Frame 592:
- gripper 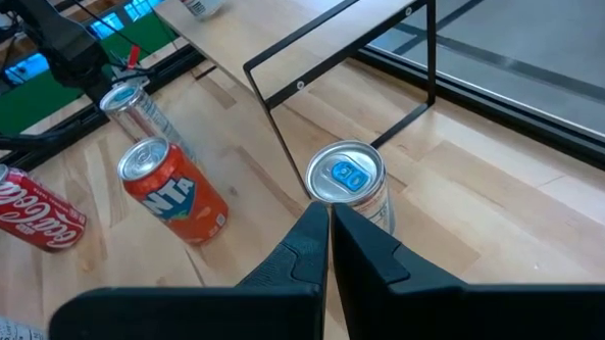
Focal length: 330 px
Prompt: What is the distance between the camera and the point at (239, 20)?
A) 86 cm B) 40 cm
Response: B

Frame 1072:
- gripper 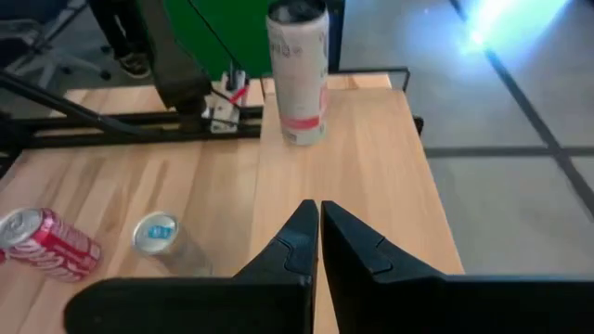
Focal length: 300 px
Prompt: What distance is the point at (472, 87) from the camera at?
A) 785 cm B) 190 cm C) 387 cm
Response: B

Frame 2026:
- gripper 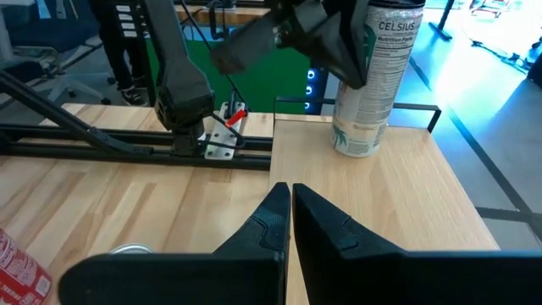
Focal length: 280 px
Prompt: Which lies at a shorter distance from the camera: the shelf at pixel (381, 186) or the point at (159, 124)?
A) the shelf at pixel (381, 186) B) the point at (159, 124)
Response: A

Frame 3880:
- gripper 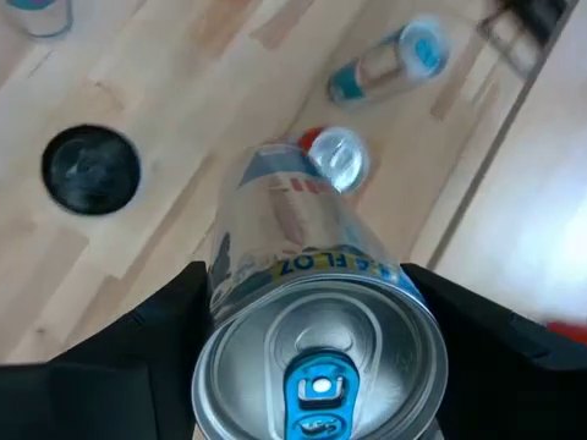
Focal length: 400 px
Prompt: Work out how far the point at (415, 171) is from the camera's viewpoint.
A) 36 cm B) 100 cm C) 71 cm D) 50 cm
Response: D

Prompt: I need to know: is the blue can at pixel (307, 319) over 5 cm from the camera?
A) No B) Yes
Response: B

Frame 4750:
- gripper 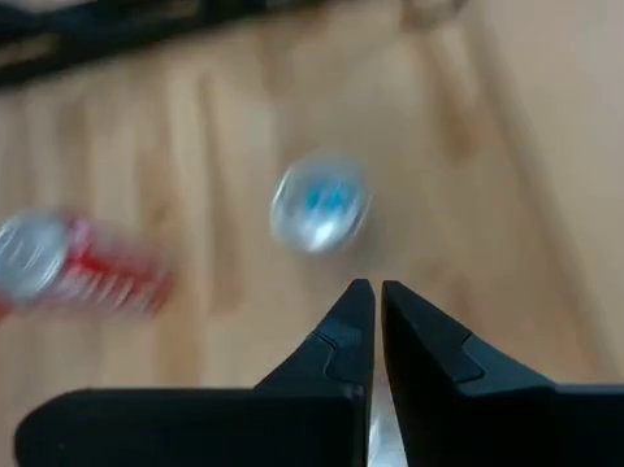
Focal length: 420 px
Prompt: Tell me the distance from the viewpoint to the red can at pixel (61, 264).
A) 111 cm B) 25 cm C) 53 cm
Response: B

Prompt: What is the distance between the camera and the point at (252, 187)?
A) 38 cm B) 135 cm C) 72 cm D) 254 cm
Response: A

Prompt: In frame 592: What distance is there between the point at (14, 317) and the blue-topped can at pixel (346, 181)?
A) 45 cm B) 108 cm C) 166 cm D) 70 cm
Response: A

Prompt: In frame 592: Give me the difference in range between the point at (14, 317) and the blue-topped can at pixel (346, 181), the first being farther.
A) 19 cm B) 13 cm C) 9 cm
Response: A

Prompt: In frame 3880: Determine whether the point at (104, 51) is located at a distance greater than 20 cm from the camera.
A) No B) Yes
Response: B

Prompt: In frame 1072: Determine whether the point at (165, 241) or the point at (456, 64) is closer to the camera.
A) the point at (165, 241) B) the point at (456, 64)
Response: A

